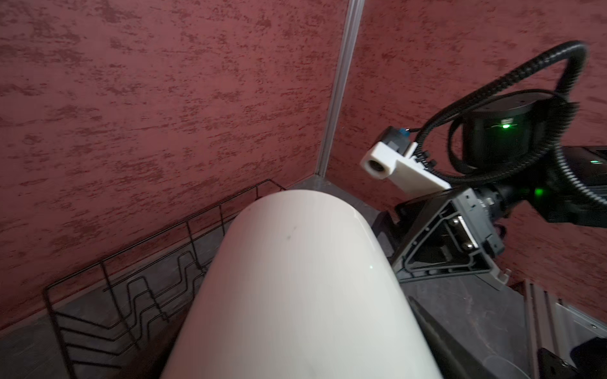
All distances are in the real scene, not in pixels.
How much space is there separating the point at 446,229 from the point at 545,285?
718 millimetres

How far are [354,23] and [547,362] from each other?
0.919m

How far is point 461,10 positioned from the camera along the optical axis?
0.545m

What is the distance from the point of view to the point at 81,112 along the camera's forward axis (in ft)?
1.033

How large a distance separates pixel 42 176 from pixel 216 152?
284 millimetres

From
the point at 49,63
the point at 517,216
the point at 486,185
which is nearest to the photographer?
the point at 486,185

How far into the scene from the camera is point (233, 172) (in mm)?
599

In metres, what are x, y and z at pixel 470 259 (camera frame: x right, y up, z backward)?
(0.140, -0.055, -0.185)

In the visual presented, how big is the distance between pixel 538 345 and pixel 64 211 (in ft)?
3.160

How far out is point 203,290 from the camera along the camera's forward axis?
0.242ft

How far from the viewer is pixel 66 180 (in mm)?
337

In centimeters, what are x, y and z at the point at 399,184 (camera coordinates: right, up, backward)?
(11.3, 0.5, -25.8)

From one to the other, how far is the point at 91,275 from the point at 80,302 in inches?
2.01

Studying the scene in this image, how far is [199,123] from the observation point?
460mm

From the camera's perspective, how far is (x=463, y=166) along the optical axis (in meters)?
0.252

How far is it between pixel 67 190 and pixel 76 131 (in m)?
0.095

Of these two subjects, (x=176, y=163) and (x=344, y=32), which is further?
(x=344, y=32)

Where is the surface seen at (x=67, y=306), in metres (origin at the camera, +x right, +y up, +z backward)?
(-0.432, -0.200, -0.390)

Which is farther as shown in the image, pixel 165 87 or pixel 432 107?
pixel 432 107

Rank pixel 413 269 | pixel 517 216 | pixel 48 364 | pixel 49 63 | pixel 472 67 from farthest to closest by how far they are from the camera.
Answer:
pixel 517 216
pixel 472 67
pixel 48 364
pixel 49 63
pixel 413 269

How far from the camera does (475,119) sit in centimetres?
22.2

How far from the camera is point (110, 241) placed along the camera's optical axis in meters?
0.431

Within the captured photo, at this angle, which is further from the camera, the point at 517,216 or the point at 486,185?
the point at 517,216
